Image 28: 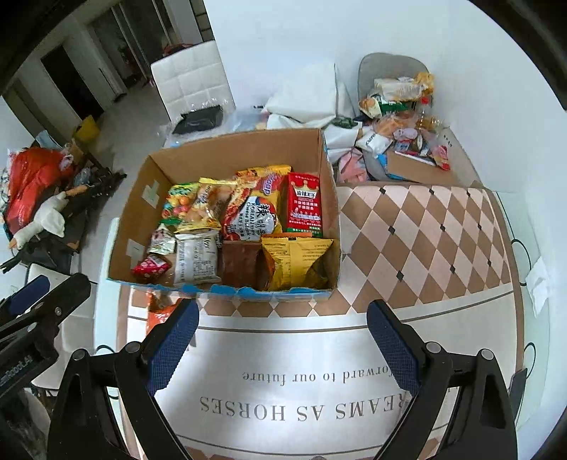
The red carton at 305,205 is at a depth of thirty-six centimetres.
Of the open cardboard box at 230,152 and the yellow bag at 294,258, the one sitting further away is the open cardboard box.
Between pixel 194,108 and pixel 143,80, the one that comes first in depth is pixel 194,108.
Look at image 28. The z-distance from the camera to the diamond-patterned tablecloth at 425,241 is thirty-four centimetres.
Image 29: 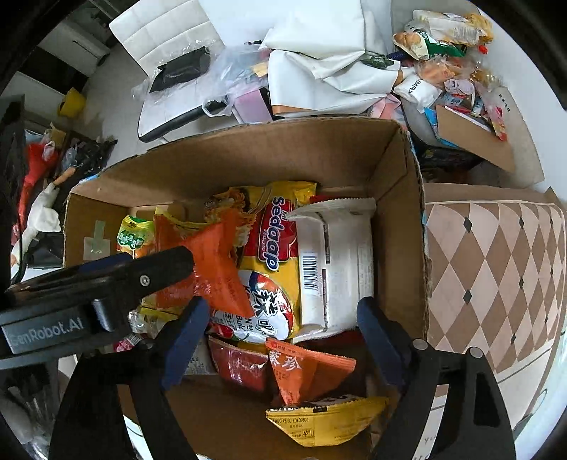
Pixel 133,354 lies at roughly six centimetres from the camera.
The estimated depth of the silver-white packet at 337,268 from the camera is fifteen centimetres.
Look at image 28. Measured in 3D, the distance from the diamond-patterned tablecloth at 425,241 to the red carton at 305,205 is twenty-three centimetres.
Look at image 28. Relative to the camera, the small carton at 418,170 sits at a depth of seventy-one centimetres.
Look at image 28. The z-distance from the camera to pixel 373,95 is sixty-nine centimetres.
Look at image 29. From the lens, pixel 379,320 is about nine centimetres away.
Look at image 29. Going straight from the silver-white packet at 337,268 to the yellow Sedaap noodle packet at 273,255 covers five centimetres.
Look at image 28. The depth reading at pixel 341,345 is twenty-nine centimetres.
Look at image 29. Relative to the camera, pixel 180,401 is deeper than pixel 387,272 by three centimetres.
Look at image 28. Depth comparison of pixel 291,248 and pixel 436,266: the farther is pixel 436,266.
